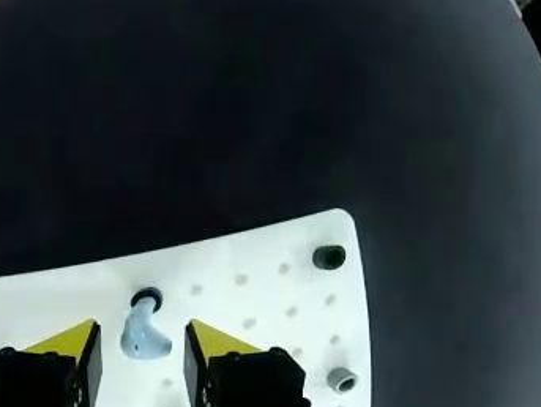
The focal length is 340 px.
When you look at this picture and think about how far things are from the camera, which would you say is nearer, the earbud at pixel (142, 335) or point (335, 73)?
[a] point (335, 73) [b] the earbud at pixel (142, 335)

[b] the earbud at pixel (142, 335)

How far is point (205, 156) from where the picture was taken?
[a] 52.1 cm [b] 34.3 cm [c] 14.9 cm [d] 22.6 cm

[c] 14.9 cm

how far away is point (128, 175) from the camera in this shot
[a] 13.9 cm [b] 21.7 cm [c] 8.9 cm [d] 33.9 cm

[a] 13.9 cm

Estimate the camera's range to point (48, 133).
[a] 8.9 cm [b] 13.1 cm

[b] 13.1 cm

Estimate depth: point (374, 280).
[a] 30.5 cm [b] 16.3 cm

[b] 16.3 cm

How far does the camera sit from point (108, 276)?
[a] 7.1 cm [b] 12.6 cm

[b] 12.6 cm

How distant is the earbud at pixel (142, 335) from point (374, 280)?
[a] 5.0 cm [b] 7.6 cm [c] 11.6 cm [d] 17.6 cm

[c] 11.6 cm

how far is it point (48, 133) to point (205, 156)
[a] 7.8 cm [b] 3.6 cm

[a] 7.8 cm

